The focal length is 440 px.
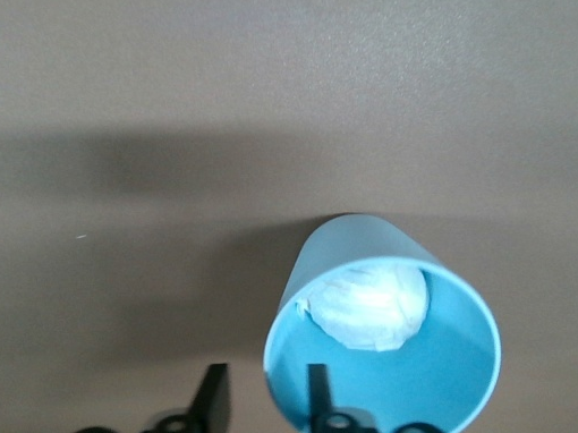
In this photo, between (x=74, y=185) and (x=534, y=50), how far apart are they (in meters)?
0.22

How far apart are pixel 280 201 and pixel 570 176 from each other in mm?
140

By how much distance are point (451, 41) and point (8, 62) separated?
191mm

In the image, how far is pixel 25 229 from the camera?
20.8cm

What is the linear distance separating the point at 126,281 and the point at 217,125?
89 millimetres

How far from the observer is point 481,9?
187mm

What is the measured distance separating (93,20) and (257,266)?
5.08 inches

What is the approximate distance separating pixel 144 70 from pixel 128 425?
0.605 ft

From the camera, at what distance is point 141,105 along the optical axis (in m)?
0.20

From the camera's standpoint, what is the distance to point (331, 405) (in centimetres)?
12.8

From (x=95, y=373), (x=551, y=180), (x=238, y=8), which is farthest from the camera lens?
(x=95, y=373)

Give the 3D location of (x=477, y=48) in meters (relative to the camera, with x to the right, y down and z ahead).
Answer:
(0.083, -0.074, 0.191)

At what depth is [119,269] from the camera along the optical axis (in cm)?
21.4

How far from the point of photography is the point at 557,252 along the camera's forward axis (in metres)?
0.22

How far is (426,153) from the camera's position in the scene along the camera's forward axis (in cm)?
20.3

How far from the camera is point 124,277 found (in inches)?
8.45

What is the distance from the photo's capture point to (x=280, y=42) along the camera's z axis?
0.621 ft

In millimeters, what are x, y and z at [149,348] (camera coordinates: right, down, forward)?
(-72, 68, 225)

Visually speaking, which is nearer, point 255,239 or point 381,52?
point 381,52

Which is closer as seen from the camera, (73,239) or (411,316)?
(411,316)

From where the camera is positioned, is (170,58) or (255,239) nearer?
(170,58)

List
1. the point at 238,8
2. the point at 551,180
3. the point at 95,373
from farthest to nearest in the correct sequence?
1. the point at 95,373
2. the point at 551,180
3. the point at 238,8

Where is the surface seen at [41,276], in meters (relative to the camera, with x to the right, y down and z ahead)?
(-0.121, 0.029, 0.214)
